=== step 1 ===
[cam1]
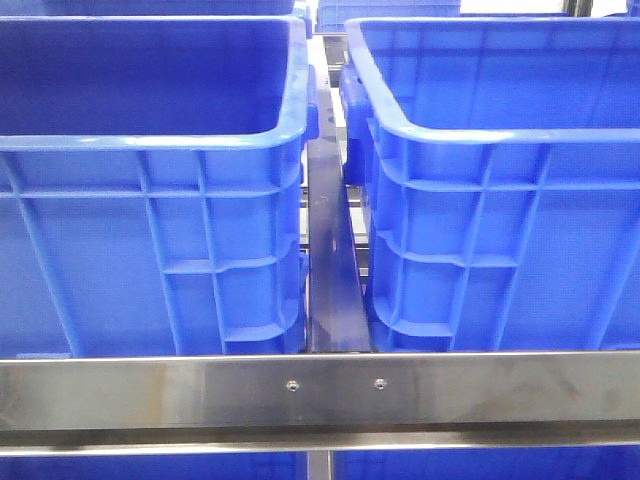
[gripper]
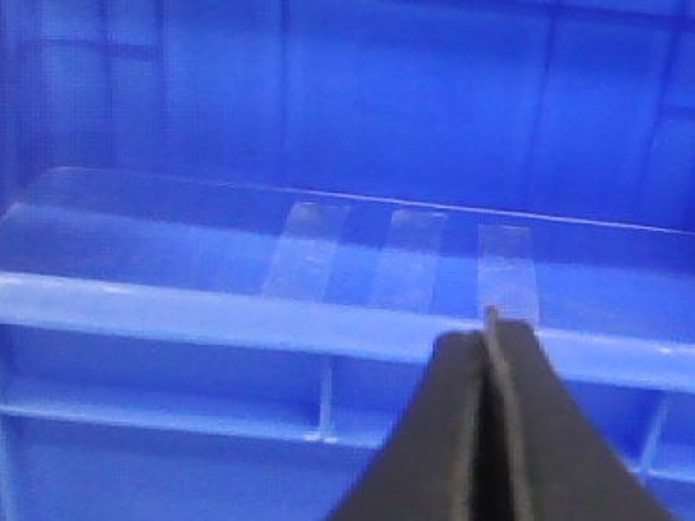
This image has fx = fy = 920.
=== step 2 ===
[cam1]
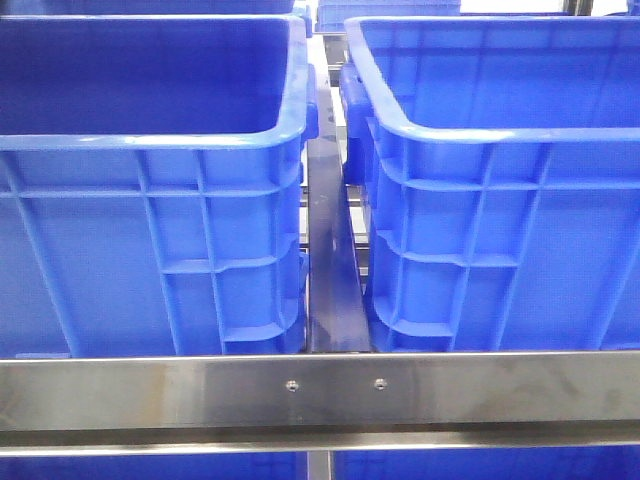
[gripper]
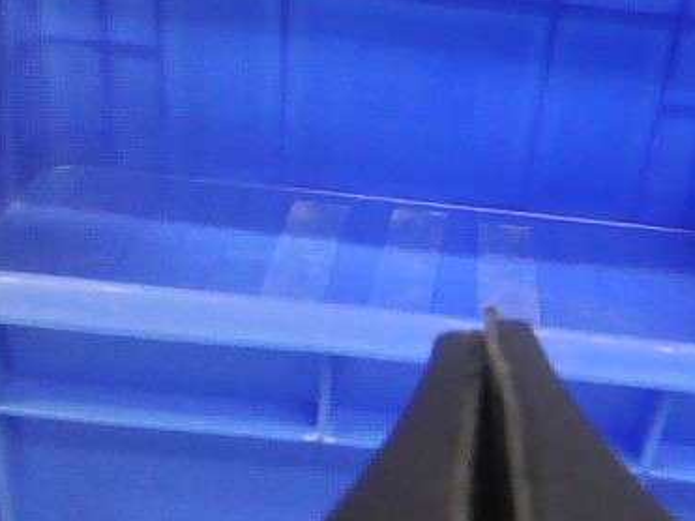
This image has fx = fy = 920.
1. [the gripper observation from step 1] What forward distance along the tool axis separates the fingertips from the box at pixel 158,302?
6.6 cm
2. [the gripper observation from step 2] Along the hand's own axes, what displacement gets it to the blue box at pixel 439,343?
Left 0.6 cm; up 1.2 cm; back 0.6 cm
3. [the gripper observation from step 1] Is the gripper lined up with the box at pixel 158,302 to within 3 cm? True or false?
False
